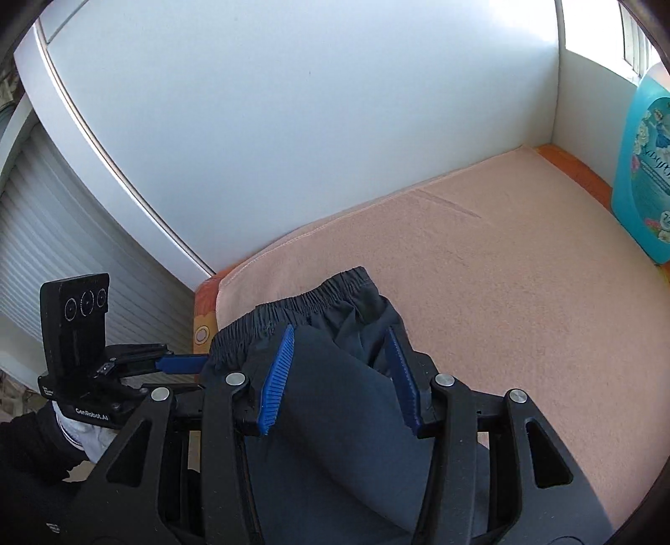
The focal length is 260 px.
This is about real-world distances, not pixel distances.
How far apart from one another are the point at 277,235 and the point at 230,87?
0.539 ft

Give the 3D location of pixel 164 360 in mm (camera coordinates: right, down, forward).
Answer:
(-167, 93, 198)

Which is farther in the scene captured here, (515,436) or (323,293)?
(323,293)

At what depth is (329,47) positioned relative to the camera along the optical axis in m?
0.152

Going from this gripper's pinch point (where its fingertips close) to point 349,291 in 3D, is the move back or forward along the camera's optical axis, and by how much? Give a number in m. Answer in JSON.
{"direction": "forward", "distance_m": 0.076}

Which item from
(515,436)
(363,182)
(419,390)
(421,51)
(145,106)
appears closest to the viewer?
(515,436)

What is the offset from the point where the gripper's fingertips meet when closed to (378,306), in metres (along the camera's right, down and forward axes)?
(0.032, -0.004, 0.068)

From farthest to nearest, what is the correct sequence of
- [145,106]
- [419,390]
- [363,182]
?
[363,182], [145,106], [419,390]

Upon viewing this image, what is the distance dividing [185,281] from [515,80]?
49.1 cm

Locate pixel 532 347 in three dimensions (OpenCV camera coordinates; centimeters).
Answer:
(15.0, 6.3, 14.7)

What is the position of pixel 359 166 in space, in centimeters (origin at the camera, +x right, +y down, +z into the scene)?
(2.4, -10.0, 24.7)

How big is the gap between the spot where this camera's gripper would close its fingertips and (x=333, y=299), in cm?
7.5

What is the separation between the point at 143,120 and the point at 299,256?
0.202 metres

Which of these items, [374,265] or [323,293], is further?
[374,265]

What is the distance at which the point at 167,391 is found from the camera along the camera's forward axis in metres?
0.063

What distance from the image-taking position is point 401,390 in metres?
0.084

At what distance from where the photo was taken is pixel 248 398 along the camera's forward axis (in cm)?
7.1

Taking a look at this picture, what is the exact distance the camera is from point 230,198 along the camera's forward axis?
22.8 centimetres

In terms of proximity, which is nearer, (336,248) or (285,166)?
(285,166)

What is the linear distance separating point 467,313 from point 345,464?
0.461 ft

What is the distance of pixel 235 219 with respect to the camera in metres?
0.247

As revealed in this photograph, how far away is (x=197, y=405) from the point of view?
6.6cm

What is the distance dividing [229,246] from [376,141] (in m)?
0.191

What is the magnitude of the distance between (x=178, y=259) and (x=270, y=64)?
22.8 cm

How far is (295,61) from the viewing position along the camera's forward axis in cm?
15.4

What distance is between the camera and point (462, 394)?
66 mm

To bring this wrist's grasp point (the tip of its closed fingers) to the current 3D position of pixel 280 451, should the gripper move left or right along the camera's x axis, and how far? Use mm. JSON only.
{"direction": "left", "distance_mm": 37}
